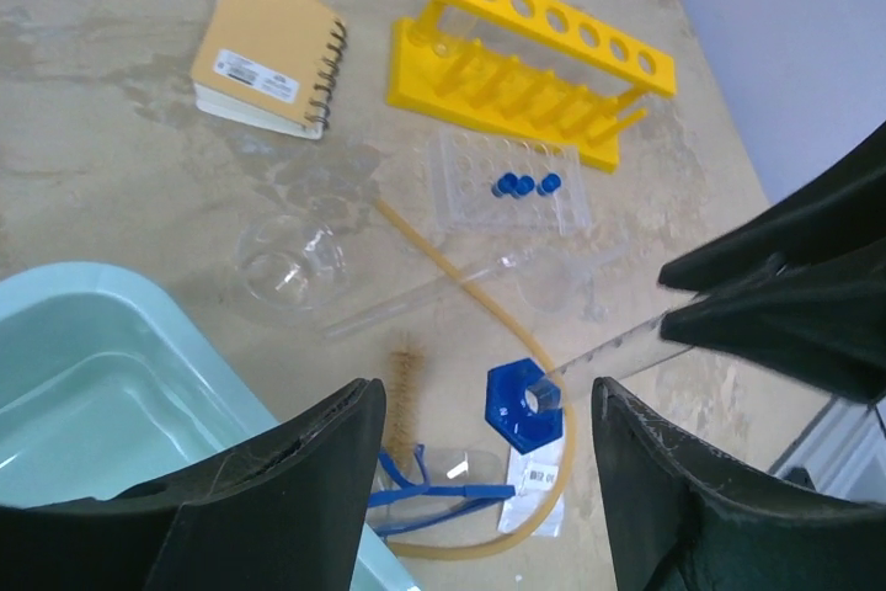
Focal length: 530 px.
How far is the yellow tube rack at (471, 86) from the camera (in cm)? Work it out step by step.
True size ≈ 22.8 cm
Opposite edges: (394, 28), (632, 101)
Size in pixels = √((632 - 394)² + (101 - 28)²) = 249 px
Depth = focal length · true size / size in pixels = 530 · 22.8 / 249 = 48.5 cm
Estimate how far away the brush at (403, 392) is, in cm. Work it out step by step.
True size ≈ 9.1 cm
Opposite edges: (396, 465), (409, 336)
Size in pixels = √((409 - 396)² + (465 - 336)²) = 130 px
Depth = focal length · true size / size in pixels = 530 · 9.1 / 130 = 37.1 cm
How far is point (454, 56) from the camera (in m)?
0.447
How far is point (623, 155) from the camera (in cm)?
55.3
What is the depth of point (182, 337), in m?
0.190
